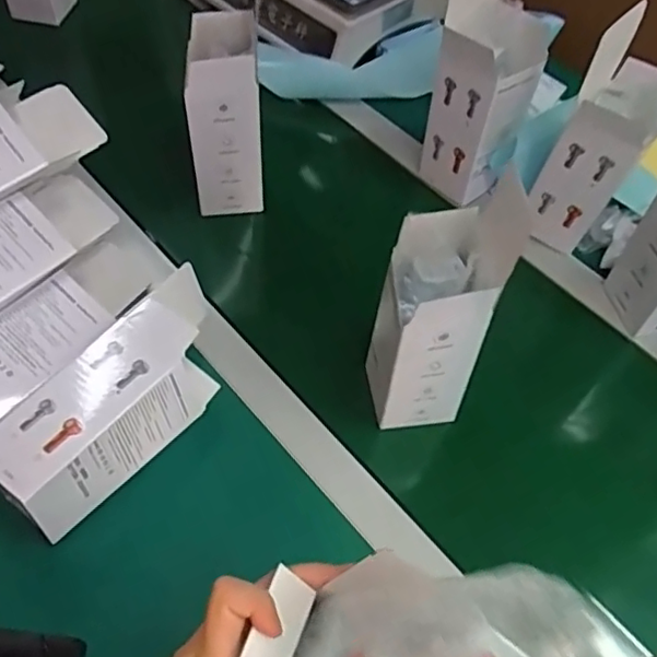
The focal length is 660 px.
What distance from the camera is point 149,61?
3.277 ft

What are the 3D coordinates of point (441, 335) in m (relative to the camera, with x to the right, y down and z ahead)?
(0.083, 0.005, 0.489)

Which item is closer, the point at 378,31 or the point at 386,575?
the point at 386,575

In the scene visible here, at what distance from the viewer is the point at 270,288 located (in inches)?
45.28

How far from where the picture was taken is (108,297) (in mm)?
682

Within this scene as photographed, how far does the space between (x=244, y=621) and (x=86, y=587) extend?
0.268m

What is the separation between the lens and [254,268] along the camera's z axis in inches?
43.75

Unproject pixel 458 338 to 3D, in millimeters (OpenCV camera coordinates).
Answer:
(97, 8, 498)

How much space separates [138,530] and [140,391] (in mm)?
121

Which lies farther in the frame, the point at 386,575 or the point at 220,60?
the point at 220,60

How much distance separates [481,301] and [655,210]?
25.7 cm

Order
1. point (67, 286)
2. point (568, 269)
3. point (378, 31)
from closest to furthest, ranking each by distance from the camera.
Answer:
point (67, 286), point (568, 269), point (378, 31)

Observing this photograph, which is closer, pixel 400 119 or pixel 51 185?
pixel 51 185

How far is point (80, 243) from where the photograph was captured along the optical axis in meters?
0.620

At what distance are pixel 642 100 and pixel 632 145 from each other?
38 mm

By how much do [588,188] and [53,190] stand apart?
513 mm

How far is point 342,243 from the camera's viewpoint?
109.6 centimetres

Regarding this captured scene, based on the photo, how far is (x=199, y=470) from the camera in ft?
1.877

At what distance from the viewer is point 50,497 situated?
1.577 feet

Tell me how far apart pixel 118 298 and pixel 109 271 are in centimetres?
3.1

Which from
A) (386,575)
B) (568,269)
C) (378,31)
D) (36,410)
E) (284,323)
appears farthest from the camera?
(284,323)

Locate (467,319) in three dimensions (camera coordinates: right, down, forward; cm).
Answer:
(10.0, -0.6, 48.1)

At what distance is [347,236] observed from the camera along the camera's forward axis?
1088 millimetres
